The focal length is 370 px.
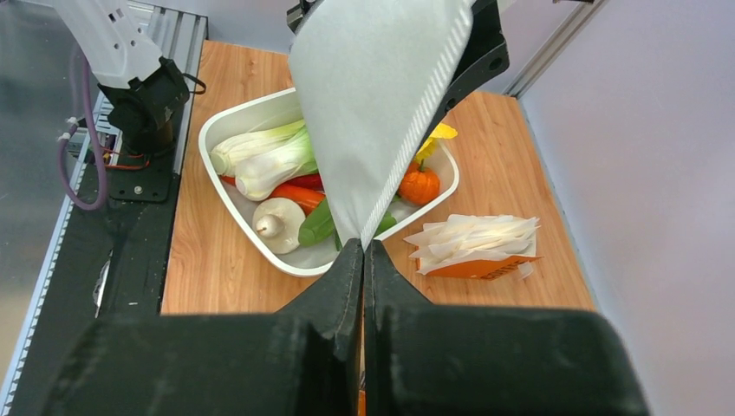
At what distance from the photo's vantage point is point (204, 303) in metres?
0.475

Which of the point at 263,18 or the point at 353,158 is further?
the point at 263,18

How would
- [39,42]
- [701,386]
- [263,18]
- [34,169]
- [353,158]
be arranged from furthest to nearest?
[263,18] → [39,42] → [701,386] → [34,169] → [353,158]

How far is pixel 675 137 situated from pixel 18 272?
93.8cm

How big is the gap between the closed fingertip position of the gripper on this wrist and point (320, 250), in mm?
398

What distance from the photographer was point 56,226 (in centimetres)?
46.0

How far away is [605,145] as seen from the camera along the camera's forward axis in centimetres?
70.8

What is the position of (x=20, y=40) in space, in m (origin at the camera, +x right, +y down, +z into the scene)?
(-0.528, -0.255, 0.568)

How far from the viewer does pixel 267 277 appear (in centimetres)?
51.6

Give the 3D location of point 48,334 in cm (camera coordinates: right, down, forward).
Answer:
(-34.8, 14.2, 40.7)

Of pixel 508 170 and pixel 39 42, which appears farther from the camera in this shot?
pixel 508 170

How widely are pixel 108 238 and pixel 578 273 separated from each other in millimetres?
774

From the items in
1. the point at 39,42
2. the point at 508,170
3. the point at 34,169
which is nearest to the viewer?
the point at 34,169

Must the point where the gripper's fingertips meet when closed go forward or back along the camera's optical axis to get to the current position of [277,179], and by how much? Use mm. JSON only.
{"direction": "forward", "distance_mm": 367}

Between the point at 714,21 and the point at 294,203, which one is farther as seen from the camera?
the point at 714,21

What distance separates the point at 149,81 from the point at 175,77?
0.034 metres

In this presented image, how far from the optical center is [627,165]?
0.667 m

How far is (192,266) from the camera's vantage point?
0.492 meters

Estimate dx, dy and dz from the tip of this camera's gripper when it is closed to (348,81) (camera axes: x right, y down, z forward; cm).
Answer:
(0.0, -6.9, 0.4)

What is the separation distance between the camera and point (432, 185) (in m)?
0.596

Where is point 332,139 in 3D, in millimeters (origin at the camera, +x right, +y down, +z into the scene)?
(-14, -29, 161)

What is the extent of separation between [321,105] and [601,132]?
741 mm

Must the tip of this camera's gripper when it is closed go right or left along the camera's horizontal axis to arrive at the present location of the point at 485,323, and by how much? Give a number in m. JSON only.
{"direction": "right", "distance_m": 0.017}

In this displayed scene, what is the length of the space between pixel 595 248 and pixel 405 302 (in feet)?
2.515

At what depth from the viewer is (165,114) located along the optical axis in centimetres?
45.8

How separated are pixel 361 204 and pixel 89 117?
1.782 ft

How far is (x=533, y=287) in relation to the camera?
651 mm
